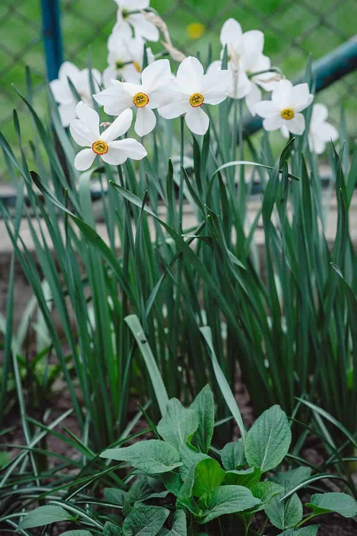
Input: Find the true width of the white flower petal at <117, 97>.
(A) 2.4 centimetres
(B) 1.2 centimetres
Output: A
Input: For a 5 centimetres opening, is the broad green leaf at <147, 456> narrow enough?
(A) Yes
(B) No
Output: A
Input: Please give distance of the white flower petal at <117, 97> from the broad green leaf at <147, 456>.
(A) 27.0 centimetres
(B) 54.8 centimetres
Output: A
